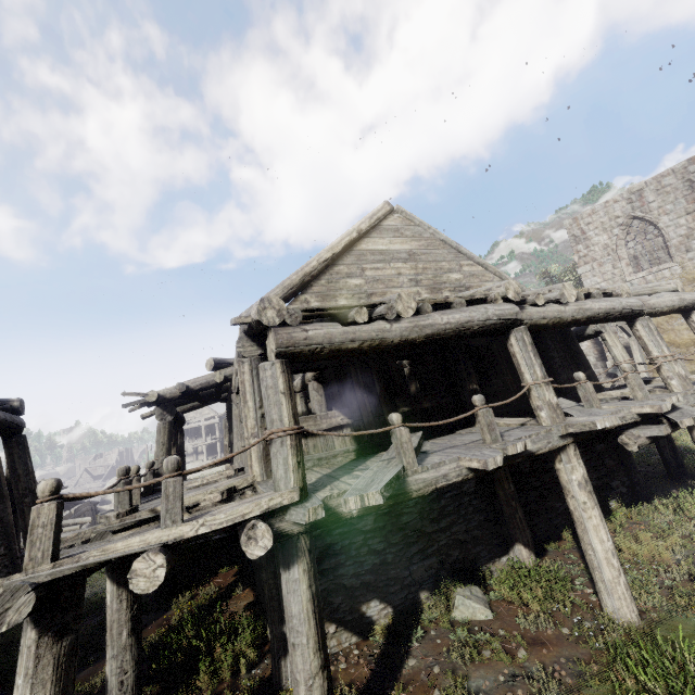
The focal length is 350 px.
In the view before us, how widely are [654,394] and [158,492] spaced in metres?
11.8

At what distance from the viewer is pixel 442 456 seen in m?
5.09

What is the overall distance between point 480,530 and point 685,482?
273 inches

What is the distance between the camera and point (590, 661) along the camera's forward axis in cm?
459

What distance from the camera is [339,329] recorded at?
5.14 meters

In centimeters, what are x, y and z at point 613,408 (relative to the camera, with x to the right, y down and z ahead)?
(521, 120, 682)

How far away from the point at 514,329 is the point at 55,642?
23.4ft

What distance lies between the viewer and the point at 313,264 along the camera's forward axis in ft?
26.4

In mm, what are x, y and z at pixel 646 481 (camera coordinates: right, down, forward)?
(8993, 4031, 10445)

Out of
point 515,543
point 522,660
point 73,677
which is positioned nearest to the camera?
point 73,677

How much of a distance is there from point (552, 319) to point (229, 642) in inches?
326

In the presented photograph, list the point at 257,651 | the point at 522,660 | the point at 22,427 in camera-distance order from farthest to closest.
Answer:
the point at 22,427 > the point at 257,651 > the point at 522,660

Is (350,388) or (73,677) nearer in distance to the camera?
(73,677)

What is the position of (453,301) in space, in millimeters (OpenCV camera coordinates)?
(1922, -838, 6309)

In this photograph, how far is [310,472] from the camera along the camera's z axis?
5.99 m

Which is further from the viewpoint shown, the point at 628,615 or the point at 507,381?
the point at 507,381

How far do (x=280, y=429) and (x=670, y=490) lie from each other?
1134cm

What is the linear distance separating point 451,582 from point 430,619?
2.26ft

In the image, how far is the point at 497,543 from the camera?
23.6 ft

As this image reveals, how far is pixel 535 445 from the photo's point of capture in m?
5.36

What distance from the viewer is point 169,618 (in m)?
7.69

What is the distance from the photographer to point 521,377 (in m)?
6.26
